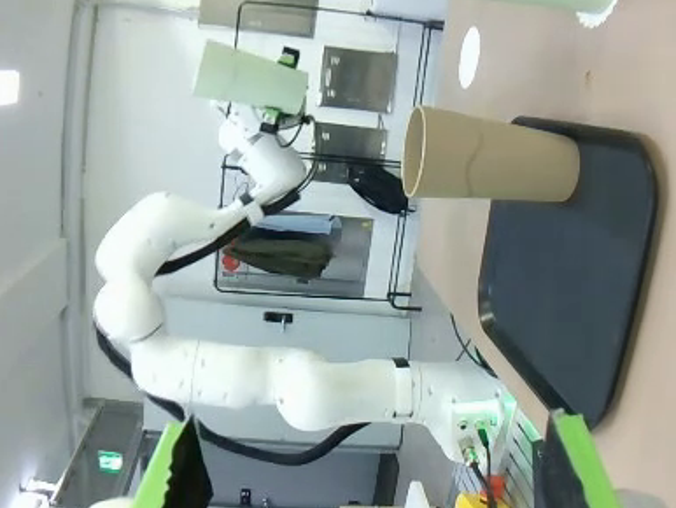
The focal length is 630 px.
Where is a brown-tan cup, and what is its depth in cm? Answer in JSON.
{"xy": [459, 155], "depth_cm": 54.6}
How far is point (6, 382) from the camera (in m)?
3.301
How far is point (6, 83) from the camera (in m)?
2.889
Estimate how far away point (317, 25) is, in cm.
407.6
